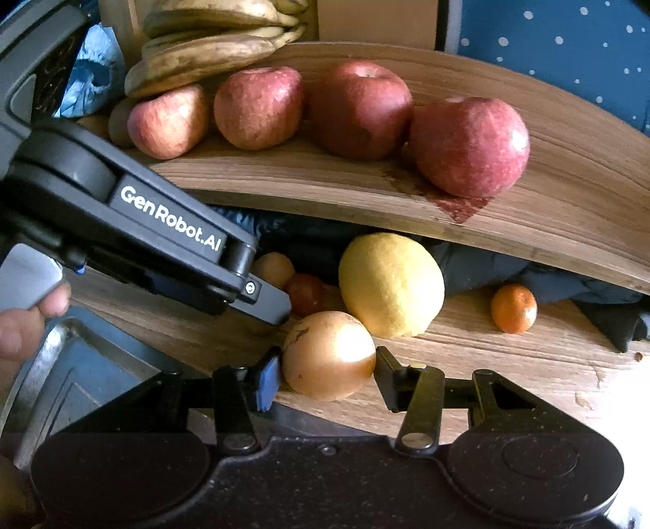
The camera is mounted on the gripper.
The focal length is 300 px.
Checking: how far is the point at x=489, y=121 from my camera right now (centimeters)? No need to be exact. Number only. 12
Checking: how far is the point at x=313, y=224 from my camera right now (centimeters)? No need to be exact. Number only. 18
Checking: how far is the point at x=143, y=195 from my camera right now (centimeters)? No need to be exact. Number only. 6
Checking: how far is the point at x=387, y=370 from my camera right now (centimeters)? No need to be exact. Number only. 11
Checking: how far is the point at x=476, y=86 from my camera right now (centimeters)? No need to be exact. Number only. 16
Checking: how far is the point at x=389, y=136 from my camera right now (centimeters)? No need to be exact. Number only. 16
